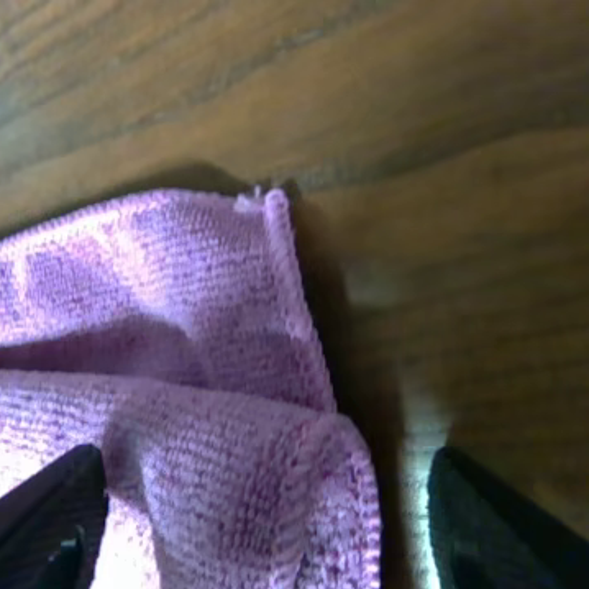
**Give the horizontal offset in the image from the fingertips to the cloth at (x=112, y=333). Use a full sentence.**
To line the gripper up with the cloth, it needs to move 3.8 centimeters to the left.

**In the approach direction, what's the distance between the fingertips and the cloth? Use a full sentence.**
To be level with the cloth, the gripper must still advance 4.3 centimeters.

